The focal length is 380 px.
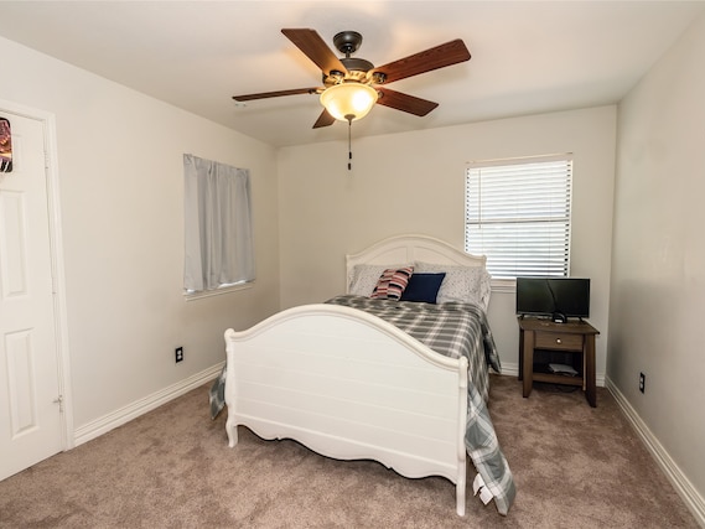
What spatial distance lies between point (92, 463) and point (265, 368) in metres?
1.18

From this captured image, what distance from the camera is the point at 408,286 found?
3.49 metres

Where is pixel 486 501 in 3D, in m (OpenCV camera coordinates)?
(0.59, 1.04, 1.69)

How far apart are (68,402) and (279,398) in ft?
4.58

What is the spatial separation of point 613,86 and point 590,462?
2.64m

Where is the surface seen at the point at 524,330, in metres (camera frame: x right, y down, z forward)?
(1.38, 0.53, 3.11)

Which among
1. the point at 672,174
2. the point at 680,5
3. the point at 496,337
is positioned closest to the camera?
the point at 680,5

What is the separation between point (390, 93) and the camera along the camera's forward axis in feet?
6.90

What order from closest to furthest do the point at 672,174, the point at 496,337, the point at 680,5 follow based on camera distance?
the point at 680,5 → the point at 672,174 → the point at 496,337

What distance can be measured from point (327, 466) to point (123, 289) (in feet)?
6.26

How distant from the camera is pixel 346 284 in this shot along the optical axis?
425cm

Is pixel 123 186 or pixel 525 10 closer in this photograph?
pixel 525 10

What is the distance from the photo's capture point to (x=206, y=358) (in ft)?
11.5

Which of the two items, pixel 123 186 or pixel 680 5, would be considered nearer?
pixel 680 5

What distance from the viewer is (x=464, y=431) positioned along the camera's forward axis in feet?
5.80

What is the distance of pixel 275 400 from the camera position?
2249 millimetres

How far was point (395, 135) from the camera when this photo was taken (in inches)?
158

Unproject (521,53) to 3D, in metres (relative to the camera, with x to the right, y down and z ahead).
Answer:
(1.03, -1.29, 2.36)

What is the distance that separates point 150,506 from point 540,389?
3.04 meters

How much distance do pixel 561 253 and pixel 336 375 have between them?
265 centimetres

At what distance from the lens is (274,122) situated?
11.7 ft

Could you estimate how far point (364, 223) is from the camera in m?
4.22
